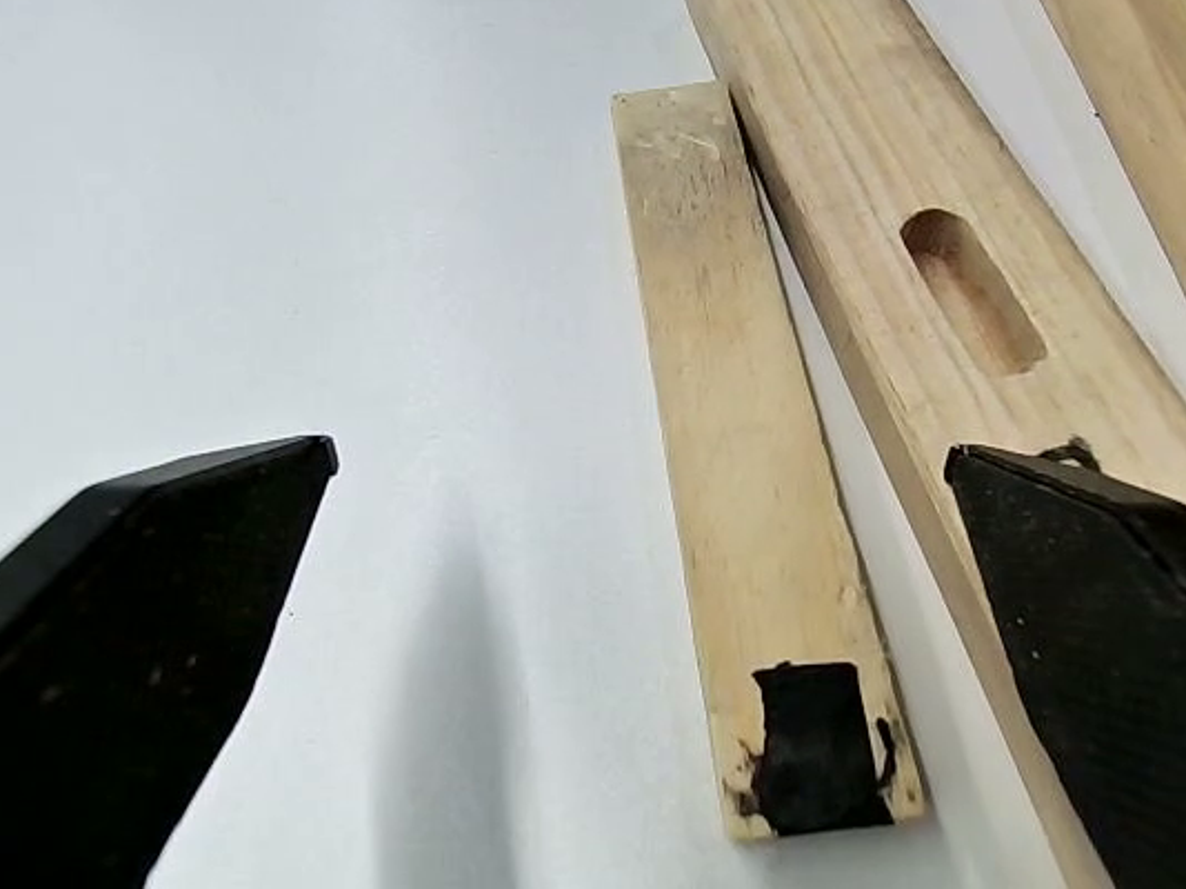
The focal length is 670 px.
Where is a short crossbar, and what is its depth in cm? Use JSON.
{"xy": [736, 490], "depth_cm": 10.2}
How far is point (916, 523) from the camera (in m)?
0.106
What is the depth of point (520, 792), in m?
0.099
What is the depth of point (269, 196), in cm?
15.3
